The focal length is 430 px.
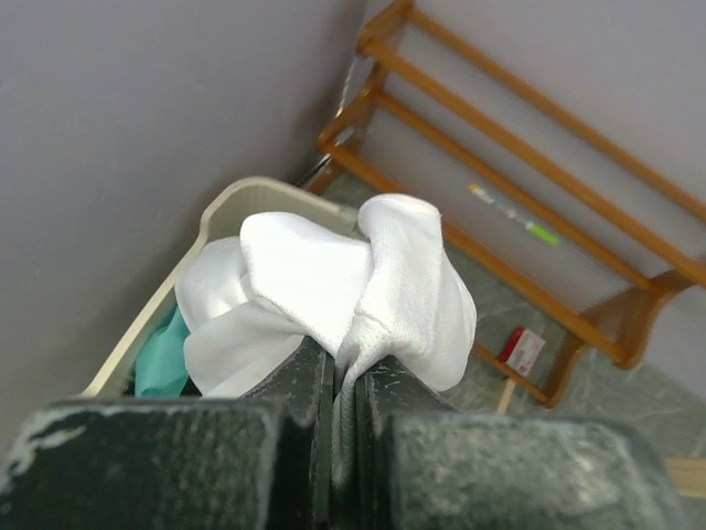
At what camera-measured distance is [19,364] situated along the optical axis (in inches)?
14.53

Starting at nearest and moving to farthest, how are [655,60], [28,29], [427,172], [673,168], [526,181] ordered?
[28,29]
[655,60]
[673,168]
[526,181]
[427,172]

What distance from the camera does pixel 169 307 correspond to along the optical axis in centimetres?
45.6

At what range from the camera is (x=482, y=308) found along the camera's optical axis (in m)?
0.707

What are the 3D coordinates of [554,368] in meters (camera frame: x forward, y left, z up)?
(0.682, -0.322, -0.159)

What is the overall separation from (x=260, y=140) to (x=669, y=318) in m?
0.645

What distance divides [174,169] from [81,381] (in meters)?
0.279

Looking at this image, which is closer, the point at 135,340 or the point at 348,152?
the point at 135,340

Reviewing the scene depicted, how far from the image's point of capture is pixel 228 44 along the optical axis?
0.348 meters

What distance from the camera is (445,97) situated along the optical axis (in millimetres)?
481

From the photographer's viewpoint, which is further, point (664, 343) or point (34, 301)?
point (664, 343)

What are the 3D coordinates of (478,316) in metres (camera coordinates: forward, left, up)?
(0.699, -0.205, -0.078)

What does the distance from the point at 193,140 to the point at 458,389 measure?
1.614 ft

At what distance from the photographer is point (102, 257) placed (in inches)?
14.87

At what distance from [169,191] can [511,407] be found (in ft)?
1.825

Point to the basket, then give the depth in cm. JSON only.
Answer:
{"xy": [237, 197], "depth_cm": 47.5}

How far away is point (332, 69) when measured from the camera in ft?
1.783

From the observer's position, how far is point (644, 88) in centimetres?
43.8
